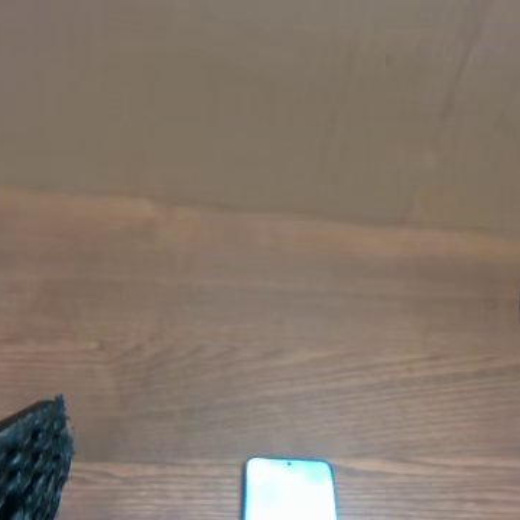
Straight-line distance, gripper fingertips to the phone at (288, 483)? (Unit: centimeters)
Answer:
32.8 centimeters
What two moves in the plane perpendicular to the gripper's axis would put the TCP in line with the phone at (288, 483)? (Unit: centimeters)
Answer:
0.5 centimeters left; 26.4 centimeters down
